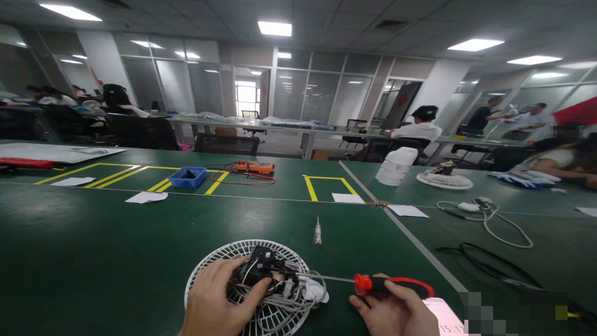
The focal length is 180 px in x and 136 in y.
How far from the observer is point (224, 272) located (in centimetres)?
20.9

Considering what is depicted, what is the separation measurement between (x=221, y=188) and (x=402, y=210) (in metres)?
0.664

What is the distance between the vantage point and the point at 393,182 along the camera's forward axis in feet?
2.859

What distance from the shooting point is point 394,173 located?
86.2 cm

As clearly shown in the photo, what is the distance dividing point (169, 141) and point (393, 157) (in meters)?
1.935

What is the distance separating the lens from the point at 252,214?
1.683ft

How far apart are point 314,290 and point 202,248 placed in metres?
0.271

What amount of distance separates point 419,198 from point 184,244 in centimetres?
87.2

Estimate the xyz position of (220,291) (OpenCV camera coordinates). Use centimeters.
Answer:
(-9.7, 20.4, 19.0)

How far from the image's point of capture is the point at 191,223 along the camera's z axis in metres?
0.440

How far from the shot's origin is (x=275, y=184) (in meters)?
0.769

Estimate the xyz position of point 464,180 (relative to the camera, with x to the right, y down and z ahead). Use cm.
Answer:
(77.3, 9.3, 93.7)

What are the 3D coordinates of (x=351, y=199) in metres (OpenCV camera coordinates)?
(0.194, 0.161, 0.682)

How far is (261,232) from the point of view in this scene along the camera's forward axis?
0.431 metres

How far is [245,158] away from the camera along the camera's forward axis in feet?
4.036

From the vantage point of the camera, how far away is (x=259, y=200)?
60.0 centimetres
